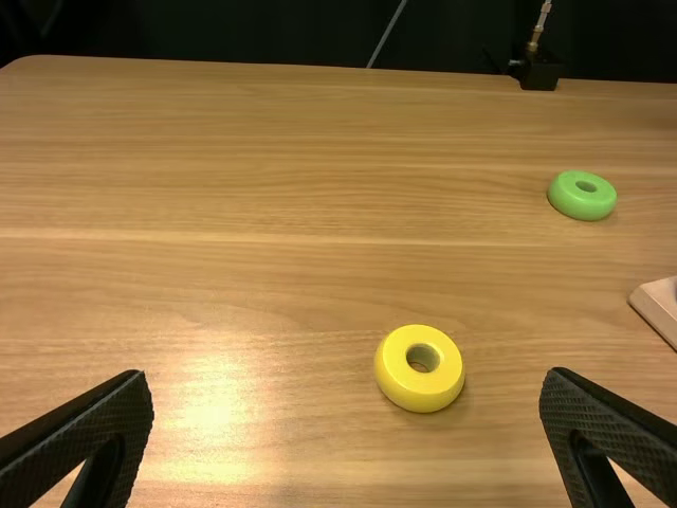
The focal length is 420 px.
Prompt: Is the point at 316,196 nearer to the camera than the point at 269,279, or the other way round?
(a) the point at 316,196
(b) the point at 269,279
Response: b

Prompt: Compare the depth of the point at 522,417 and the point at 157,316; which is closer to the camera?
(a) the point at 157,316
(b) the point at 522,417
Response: b

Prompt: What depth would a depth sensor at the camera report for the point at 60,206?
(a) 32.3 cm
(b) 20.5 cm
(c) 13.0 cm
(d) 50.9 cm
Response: a

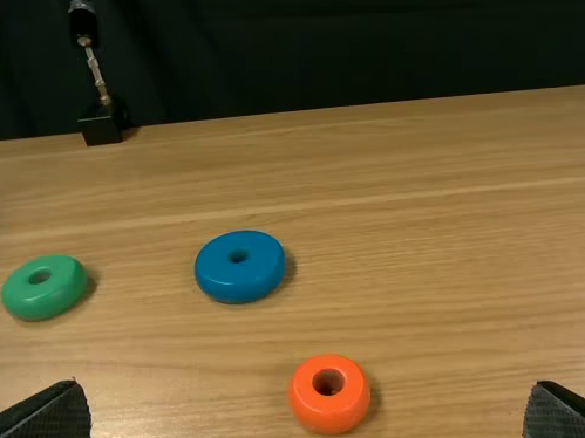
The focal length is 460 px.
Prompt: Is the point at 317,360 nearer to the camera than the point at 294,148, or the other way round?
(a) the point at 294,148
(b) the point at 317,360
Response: b

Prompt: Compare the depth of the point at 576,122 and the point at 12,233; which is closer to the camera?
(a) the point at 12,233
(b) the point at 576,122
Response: a

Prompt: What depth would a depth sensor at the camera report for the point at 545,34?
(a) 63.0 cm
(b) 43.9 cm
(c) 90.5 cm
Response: a

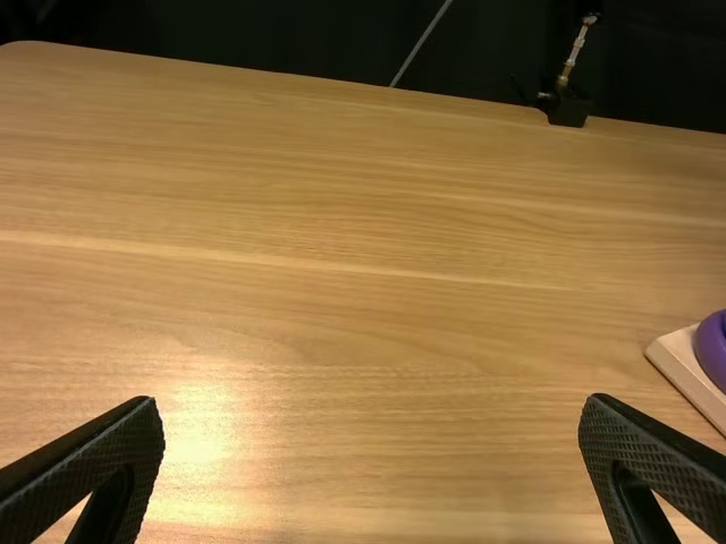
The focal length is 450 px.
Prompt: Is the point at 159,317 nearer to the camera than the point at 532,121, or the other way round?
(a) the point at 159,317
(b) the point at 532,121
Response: a

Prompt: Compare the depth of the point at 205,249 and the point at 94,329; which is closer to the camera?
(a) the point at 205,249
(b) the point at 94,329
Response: b

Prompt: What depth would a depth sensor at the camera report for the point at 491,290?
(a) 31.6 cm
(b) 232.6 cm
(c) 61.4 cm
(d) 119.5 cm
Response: a

